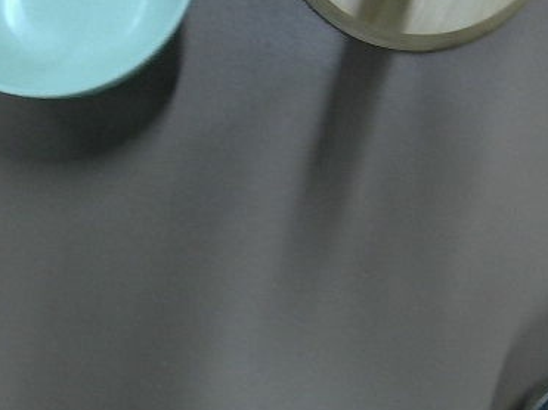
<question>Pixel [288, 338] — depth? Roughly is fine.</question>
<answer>0.35 m</answer>
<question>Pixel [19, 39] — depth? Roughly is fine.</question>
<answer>0.34 m</answer>
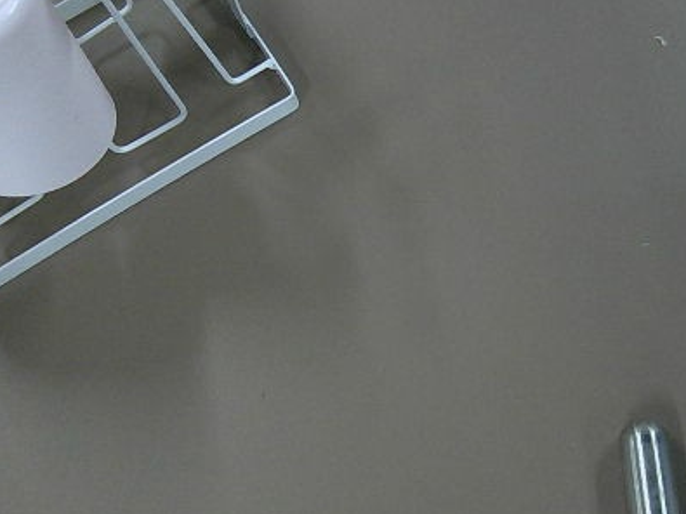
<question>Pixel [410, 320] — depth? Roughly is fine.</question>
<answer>0.41 m</answer>
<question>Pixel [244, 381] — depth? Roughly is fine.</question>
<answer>0.42 m</answer>
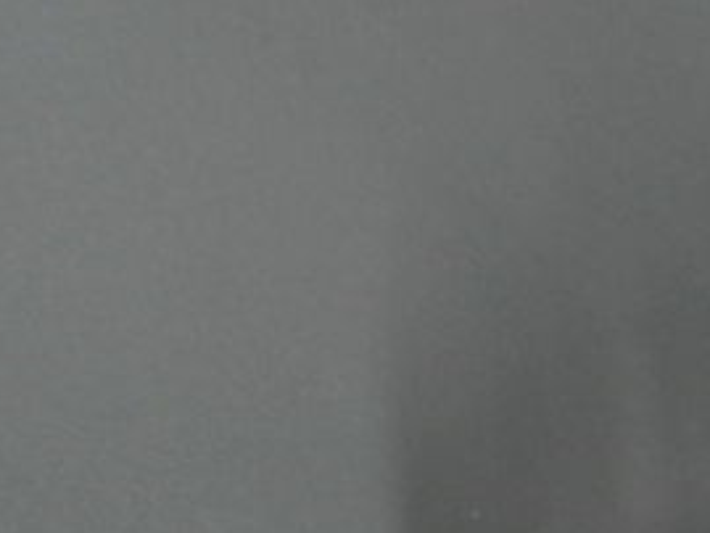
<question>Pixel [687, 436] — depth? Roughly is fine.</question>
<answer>0.17 m</answer>
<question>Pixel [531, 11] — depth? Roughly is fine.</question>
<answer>0.17 m</answer>
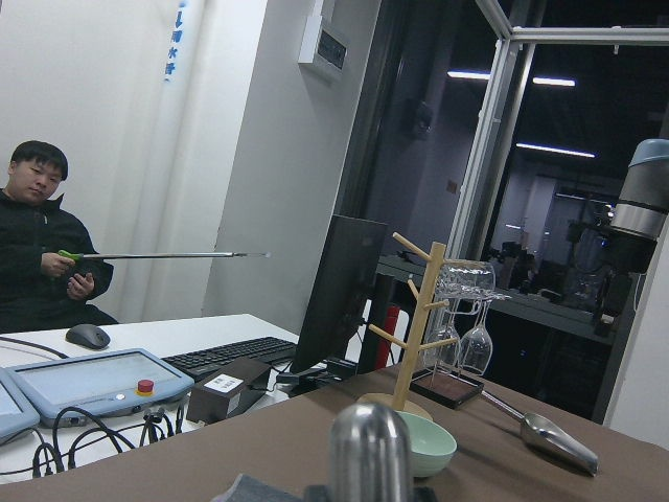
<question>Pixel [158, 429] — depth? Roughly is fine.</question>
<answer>0.76 m</answer>
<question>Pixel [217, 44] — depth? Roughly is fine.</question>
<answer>2.29 m</answer>
